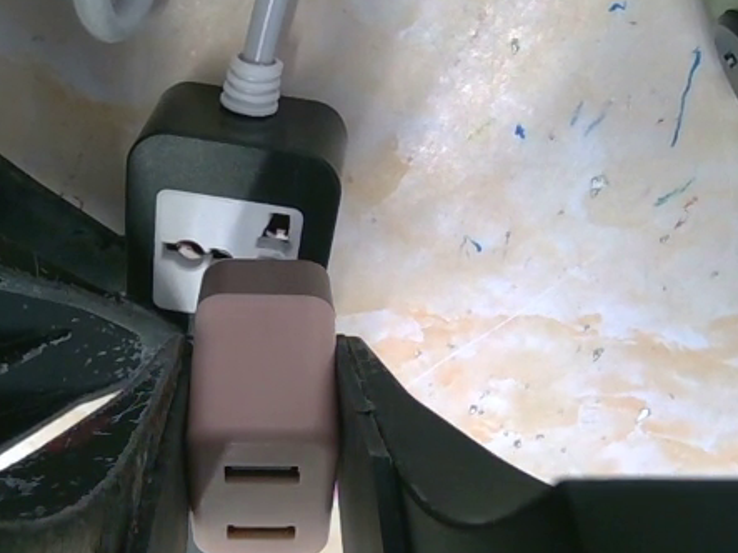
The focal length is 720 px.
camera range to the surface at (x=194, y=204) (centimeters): 16
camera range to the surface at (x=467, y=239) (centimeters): 20
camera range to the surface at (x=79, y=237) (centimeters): 18
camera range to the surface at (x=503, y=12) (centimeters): 17
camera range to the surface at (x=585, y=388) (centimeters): 23
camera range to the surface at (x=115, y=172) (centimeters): 19
